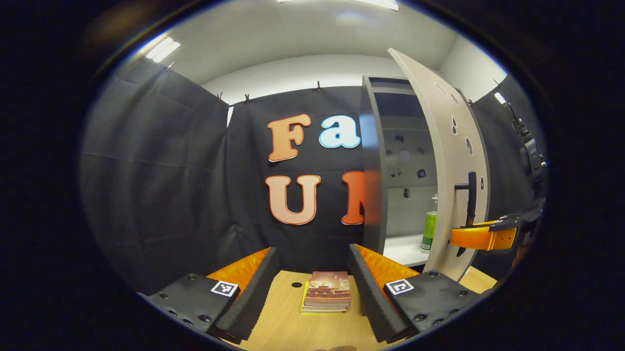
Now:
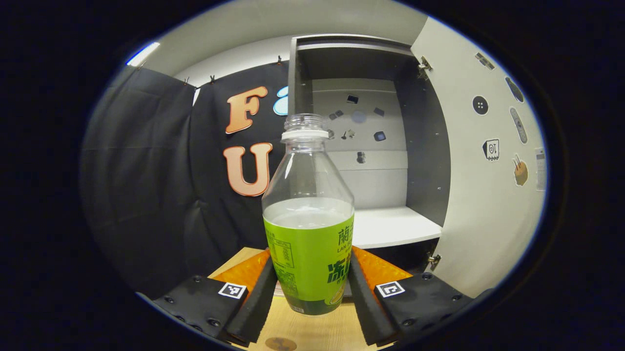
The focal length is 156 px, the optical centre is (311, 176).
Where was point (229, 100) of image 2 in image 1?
[270, 125]
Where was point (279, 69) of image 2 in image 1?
[319, 97]
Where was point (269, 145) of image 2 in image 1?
[318, 178]
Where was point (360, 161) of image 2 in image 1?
[406, 196]
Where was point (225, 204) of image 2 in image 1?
[262, 229]
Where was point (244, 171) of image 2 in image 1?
[288, 201]
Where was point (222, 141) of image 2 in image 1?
[263, 168]
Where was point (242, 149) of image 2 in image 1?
[287, 179]
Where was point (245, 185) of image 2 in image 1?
[289, 213]
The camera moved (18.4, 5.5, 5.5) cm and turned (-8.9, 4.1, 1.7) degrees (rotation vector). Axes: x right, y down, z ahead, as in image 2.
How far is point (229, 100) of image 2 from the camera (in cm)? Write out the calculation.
Match in image 1: (270, 125)
Lens distortion: too large to triangulate
Depth ≈ 79.0 cm
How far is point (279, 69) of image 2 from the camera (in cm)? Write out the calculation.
Match in image 1: (319, 97)
Lens distortion: too large to triangulate
Depth ≈ 75.7 cm
